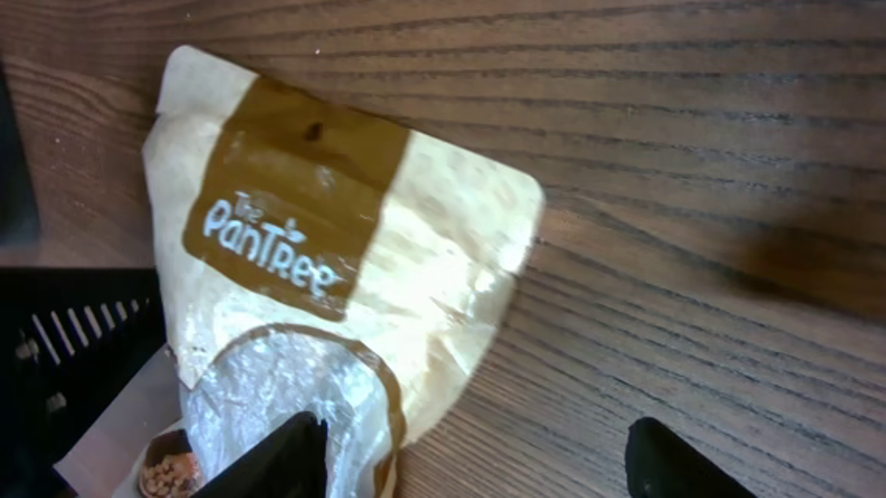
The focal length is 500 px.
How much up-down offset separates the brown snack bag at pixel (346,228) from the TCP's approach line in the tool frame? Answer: 1.5 cm up.
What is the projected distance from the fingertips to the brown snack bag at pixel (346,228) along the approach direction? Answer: 7.1 cm.
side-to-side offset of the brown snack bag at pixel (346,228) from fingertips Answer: 4.4 cm to the left.
